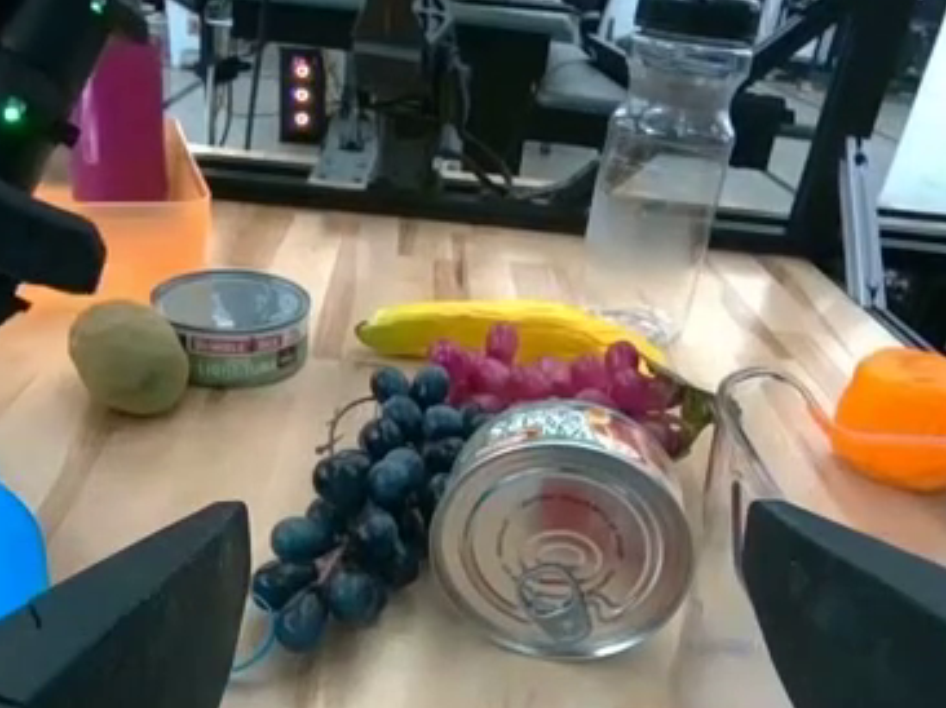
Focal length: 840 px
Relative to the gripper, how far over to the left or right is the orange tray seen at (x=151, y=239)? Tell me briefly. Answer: For the orange tray seen at (x=151, y=239): 172 millimeters left.
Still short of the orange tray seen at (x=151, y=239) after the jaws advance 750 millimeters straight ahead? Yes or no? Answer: No.
